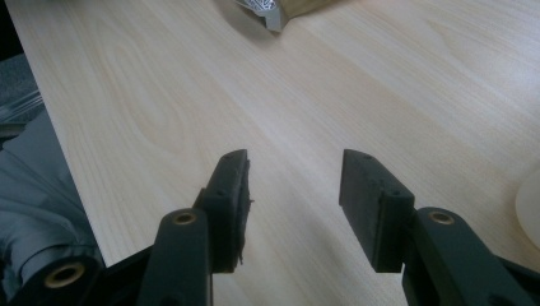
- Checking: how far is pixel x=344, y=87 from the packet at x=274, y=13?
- The actual distance between pixel x=344, y=87 and the packet at x=274, y=13 is close to 7.7cm.
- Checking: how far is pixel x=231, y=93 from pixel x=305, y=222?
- The actual distance between pixel x=231, y=93 and pixel x=305, y=222 is close to 10.1cm.
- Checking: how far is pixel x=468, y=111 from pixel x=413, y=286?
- The actual distance between pixel x=468, y=111 and pixel x=413, y=286 is close to 13.8cm.
